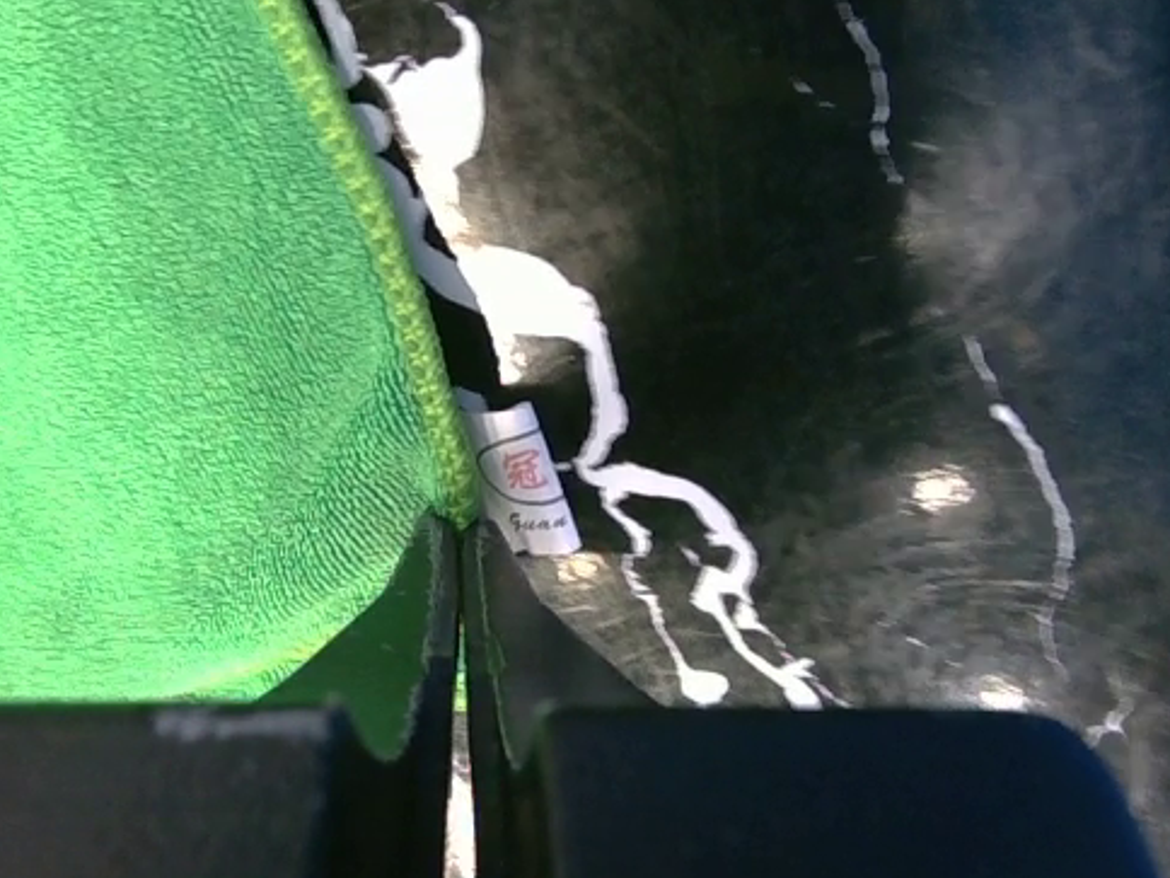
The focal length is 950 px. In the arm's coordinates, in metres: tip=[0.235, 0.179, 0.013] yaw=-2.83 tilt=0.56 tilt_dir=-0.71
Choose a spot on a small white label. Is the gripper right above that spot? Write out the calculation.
Small white label: at (523, 494)
Spot straight below the gripper: (464, 538)
Error right in the picture ≈ 0.009 m
Error up in the picture ≈ 0.008 m
Picture right, in the arm's axes = (cos(yaw), sin(yaw)) = (cos(-2.83), sin(-2.83)) = (-0.952, -0.307)
Picture up, in the arm's axes = (-sin(yaw), cos(yaw)) = (0.307, -0.952)
Move = error right × picture right + error up × picture up = 0.009 × (-0.952, -0.307) + 0.008 × (0.307, -0.952) = (-0.006, -0.010) m
Goal = tip + move = (0.235, 0.179) + (-0.006, -0.010) = (0.229, 0.169) m
Length of the move = √((-0.006)² + (-0.010)²) = 0.012 m
Lined up (within 0.02 m)? 0.012 < 0.02, so yes
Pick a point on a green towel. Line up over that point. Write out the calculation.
Green towel: at (71, 397)
Spot straight below the gripper: (464, 538)
Error right in the picture ≈ -0.066 m
Error up in the picture ≈ 0.019 m
Picture right, in the arm's axes = (cos(yaw), sin(yaw)) = (cos(-2.83), sin(-2.83)) = (-0.952, -0.307)
Picture up, in the arm's axes = (-sin(yaw), cos(yaw)) = (0.307, -0.952)
Move = error right × picture right + error up × picture up = -0.066 × (-0.952, -0.307) + 0.019 × (0.307, -0.952) = (0.069, 0.002) m
Goal = tip + move = (0.235, 0.179) + (0.069, 0.002) = (0.304, 0.181) m
Length of the move = √(0.069² + 0.002²) = 0.069 m
Lined up before the move (within 0.02 m)? 0.069 ≥ 0.02, so no
